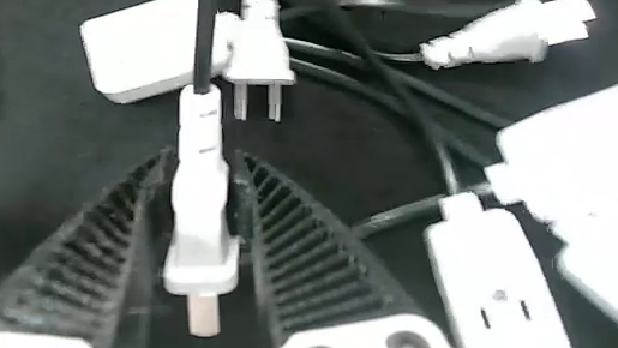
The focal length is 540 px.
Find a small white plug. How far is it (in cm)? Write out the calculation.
Position in the image: (520, 31)
Edges: (496, 10), (520, 59)
Span in pixels = √((520 - 496)² + (59 - 10)²) = 55 px
Actual span ≈ 2.0 cm
Distance = focal length × actual span / span in pixels = 540 × 2.0 / 55 = 19.6 cm
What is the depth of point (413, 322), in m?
0.079
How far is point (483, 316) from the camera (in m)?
0.160
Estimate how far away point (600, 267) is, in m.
0.167
